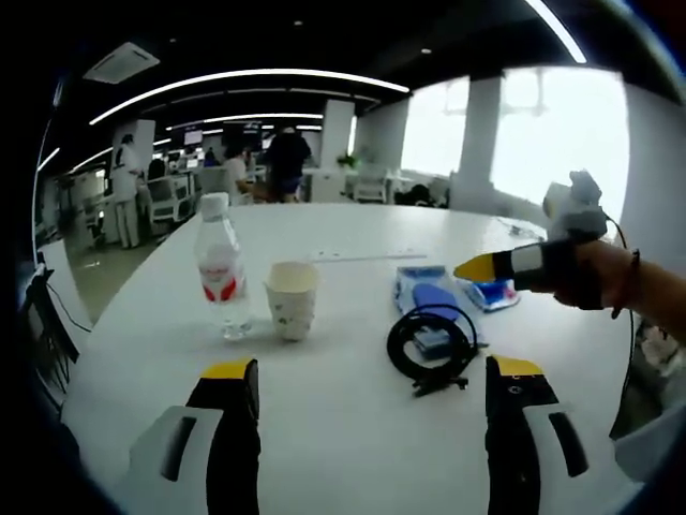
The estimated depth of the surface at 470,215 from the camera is 122.5 centimetres.
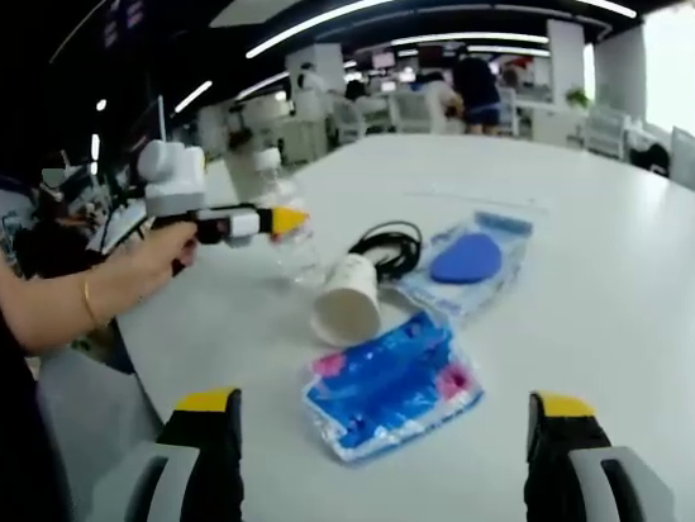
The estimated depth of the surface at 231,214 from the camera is 24.7 centimetres.
